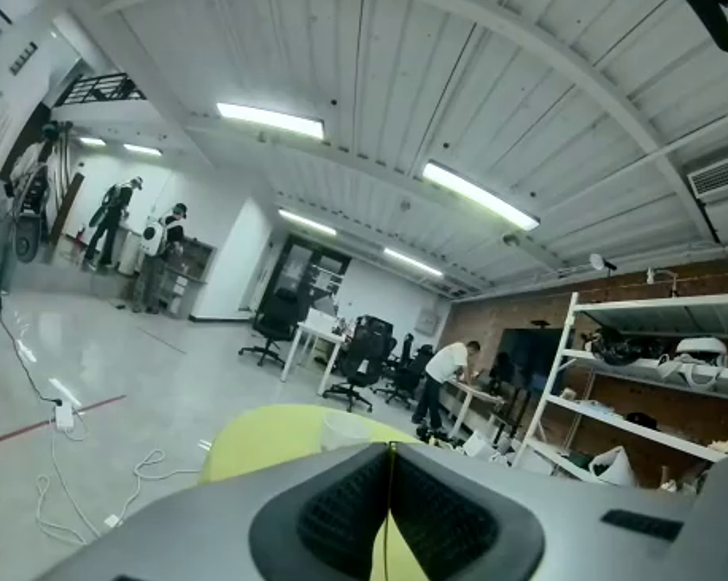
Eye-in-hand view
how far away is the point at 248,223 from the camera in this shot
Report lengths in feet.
About 15.9 ft.
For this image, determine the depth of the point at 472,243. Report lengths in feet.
The point at 472,243 sits about 13.7 ft away.
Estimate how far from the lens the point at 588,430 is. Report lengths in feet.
The camera is 5.4 ft from the point at 588,430.
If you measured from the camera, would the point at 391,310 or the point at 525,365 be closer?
It's the point at 525,365.
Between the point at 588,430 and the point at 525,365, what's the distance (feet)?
Looks like 3.5 ft.
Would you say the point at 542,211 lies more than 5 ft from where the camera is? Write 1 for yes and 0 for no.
1
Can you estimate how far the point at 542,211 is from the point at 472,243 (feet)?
It's about 5.5 ft.
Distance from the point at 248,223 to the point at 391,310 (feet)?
12.0 ft
